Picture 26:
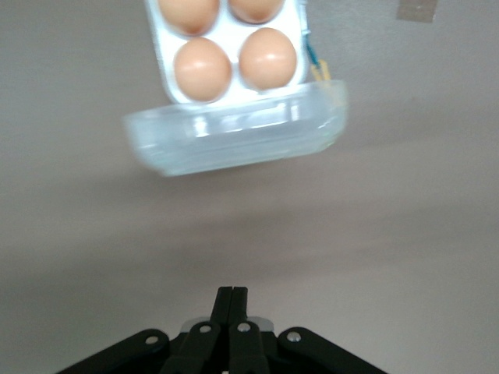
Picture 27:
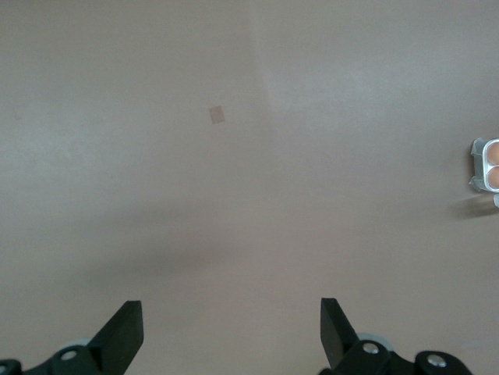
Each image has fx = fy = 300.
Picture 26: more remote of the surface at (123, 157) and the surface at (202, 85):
the surface at (123, 157)
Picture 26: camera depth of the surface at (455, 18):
231 mm
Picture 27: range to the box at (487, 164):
555 mm
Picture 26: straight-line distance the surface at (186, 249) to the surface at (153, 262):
35 mm
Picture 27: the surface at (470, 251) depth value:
608 mm
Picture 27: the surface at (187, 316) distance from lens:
618 mm
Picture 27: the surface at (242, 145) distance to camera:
570 mm
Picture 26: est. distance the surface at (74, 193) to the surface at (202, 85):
159 mm
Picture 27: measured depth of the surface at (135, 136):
565 mm
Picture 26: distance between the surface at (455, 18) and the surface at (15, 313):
479 mm
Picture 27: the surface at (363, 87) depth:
558 mm
